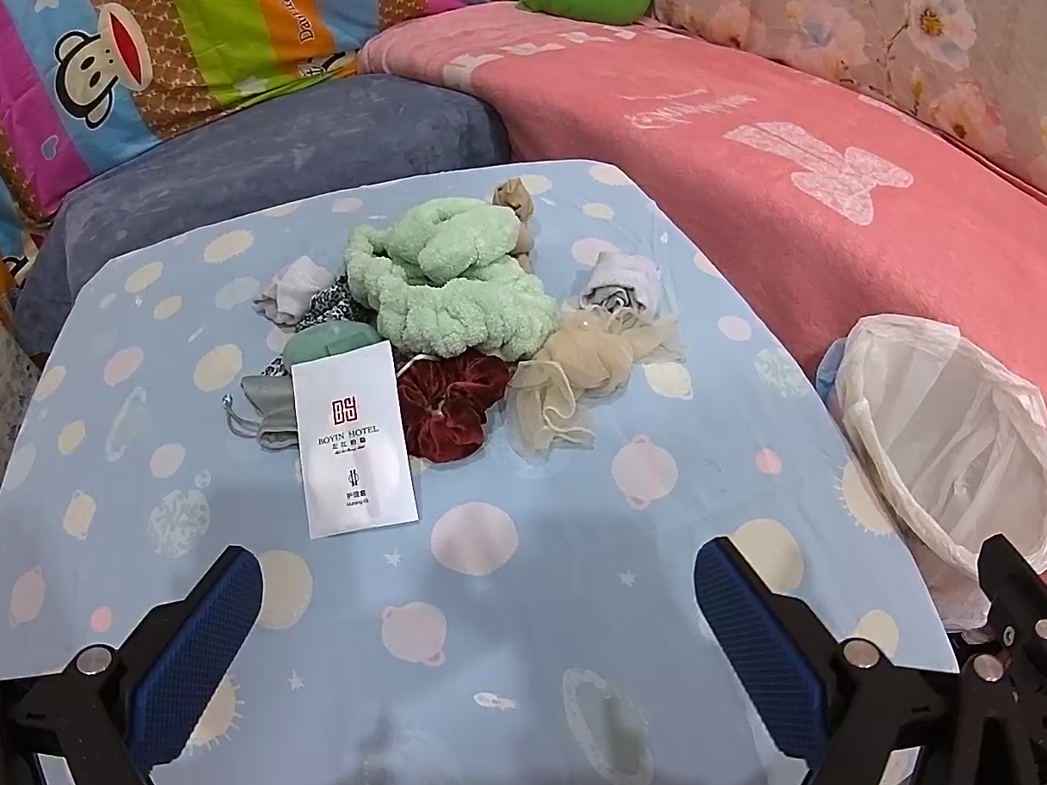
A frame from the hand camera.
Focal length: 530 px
<question>Is the red scrunchie more than 3 centimetres wide from edge to edge? Write 1 for yes and 0 for no.</question>
<answer>1</answer>
<question>Does the white packet have to shift right or left so it's in the horizontal middle of the photo?</question>
<answer>Right</answer>
<question>camera frame: the location of the red scrunchie at (446, 395) relative to the white packet at (354, 466), as left/right, up/down, forward/back distances? Answer in cm.</question>
<answer>Right by 5.3 centimetres, up by 4.1 centimetres, forward by 1.7 centimetres</answer>
